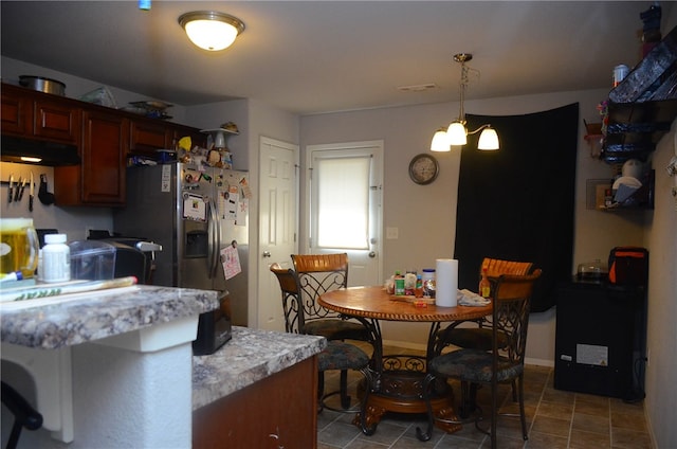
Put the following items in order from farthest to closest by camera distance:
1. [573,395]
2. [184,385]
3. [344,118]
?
[344,118] > [573,395] > [184,385]

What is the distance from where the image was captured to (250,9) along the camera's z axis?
8.81 feet

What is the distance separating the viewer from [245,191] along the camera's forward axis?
4625 mm

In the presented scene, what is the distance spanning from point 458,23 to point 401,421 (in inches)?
96.5

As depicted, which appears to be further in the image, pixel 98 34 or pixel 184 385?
pixel 98 34

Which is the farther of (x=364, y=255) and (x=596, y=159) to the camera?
(x=364, y=255)

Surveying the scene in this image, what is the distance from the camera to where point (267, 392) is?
3.74 feet

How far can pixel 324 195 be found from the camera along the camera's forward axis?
17.7 feet

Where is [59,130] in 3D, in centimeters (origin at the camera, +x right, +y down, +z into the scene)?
(-198, -67, 348)

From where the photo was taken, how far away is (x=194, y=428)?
93cm

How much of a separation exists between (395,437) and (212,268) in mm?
2106

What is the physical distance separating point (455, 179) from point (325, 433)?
9.09 feet

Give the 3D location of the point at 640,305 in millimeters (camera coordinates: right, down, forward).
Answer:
(2185, 586, 3545)

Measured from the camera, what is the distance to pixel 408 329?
4961mm

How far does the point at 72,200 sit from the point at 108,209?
0.55m

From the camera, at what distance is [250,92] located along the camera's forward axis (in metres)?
4.50

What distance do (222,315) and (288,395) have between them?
0.26m

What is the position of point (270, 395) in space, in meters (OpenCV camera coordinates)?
(-0.16, 0.40, 1.15)

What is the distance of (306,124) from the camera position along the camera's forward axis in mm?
5500

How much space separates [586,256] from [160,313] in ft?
14.1

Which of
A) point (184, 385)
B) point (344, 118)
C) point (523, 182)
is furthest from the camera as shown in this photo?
point (344, 118)

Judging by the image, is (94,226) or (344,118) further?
(344,118)

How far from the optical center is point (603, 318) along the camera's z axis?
3566 millimetres
